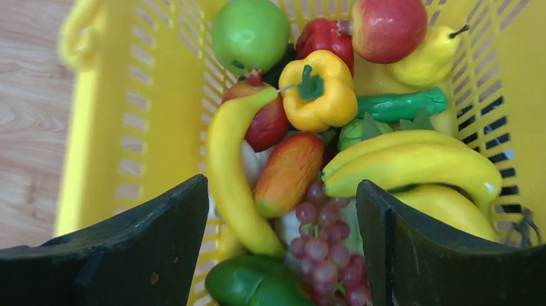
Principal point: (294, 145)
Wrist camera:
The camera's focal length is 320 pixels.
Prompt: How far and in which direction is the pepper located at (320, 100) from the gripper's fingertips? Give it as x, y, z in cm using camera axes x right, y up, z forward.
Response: (3.0, 5.9, 14.2)

